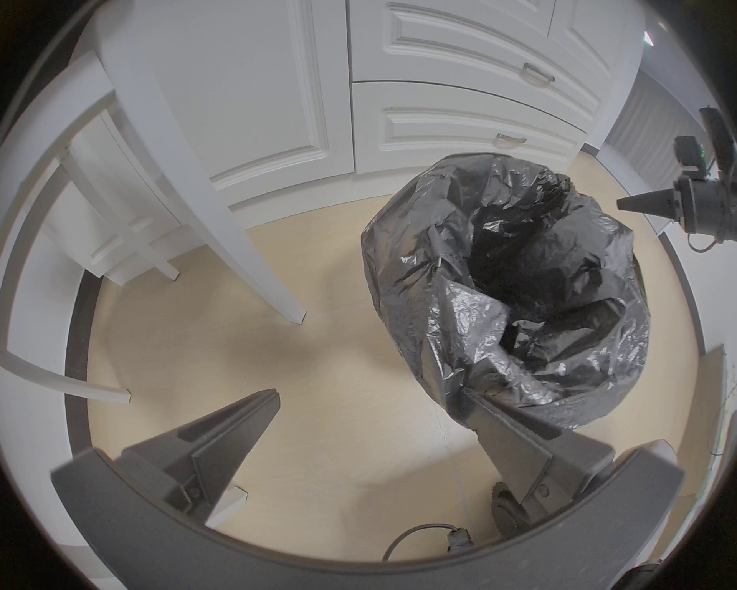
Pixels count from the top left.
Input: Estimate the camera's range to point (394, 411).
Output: 27.1 cm
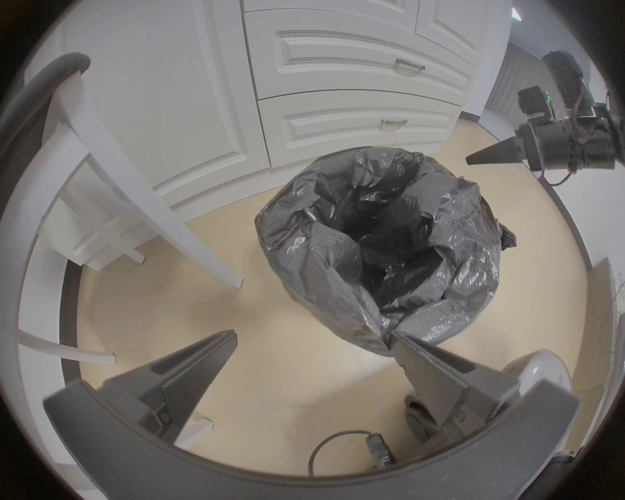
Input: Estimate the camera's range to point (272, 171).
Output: 44.3 cm
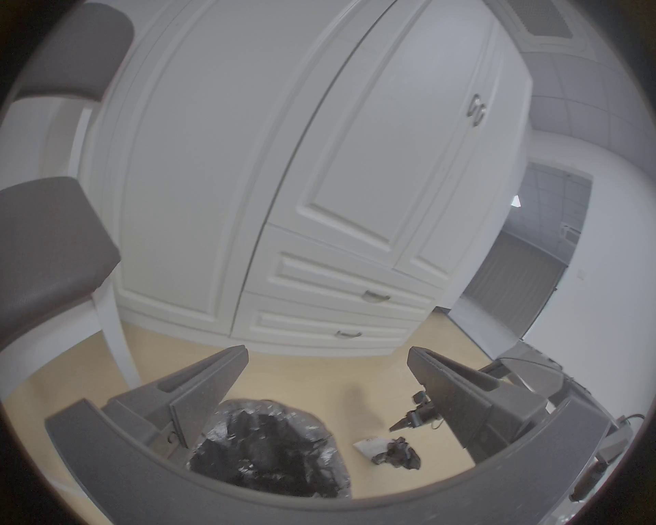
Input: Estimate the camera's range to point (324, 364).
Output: 64.1 cm
